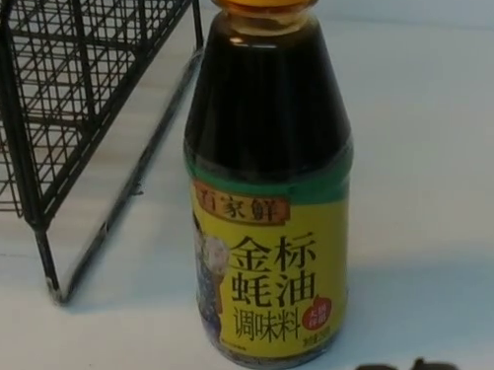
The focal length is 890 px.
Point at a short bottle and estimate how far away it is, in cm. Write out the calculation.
Pixel: (268, 172)
Edges: (193, 98), (341, 98)
Size in the image = 341 - 193 = 148 px
Actual size ≈ 5.0 cm
Distance from the camera = focal length * actual size / size in the image = 890 * 5.0 / 148 = 30.1 cm
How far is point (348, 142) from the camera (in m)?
0.322
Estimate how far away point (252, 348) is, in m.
0.356
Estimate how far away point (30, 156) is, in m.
0.347
